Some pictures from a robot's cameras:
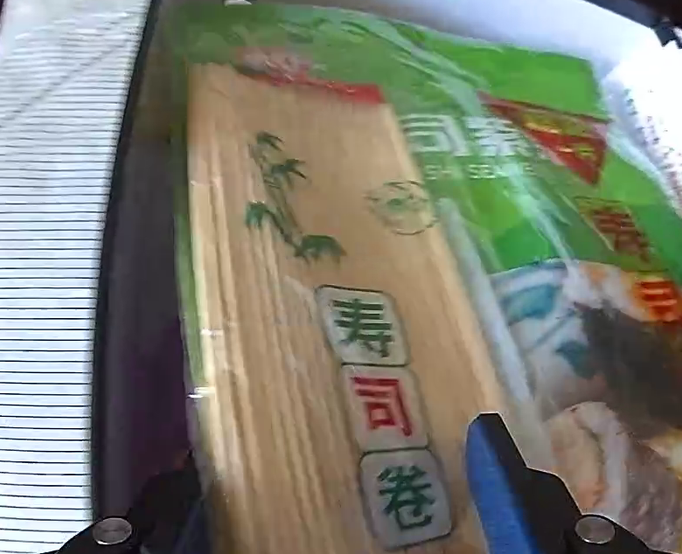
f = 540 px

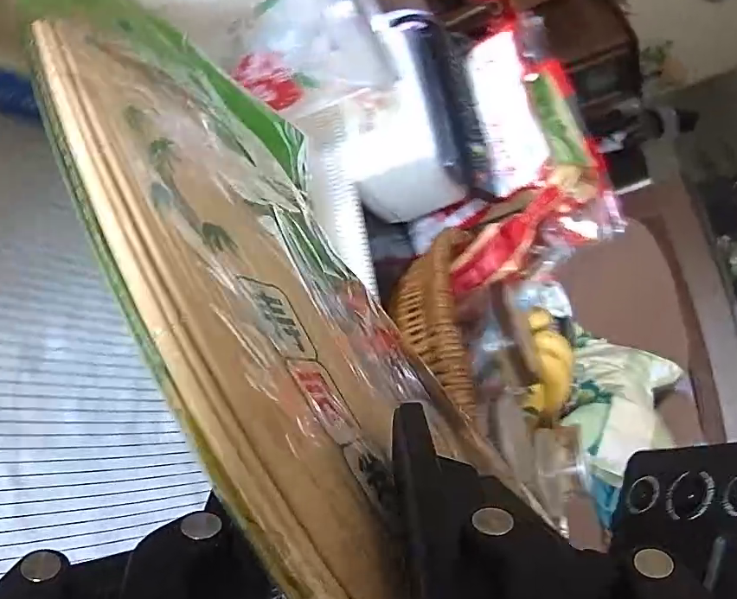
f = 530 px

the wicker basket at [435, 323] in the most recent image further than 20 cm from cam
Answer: yes
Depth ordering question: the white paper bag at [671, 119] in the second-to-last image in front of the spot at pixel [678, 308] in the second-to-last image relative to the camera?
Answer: no
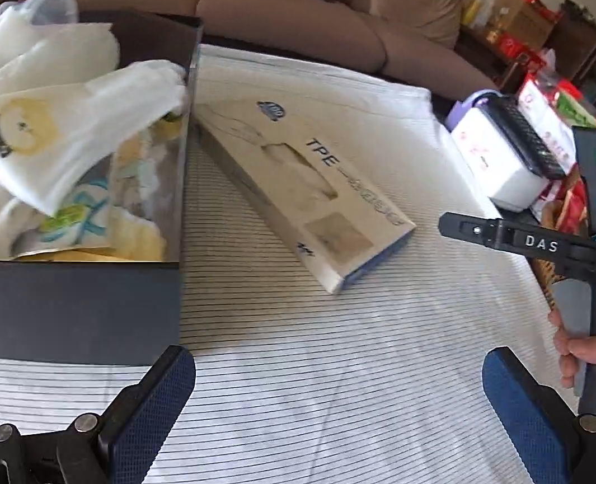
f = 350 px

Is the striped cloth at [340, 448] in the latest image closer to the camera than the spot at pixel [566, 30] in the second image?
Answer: yes
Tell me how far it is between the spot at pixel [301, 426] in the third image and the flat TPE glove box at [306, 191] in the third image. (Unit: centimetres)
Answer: 21.3 cm
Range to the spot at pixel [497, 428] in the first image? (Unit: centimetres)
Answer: 10.5 cm
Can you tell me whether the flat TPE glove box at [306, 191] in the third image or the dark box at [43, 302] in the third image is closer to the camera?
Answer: the dark box
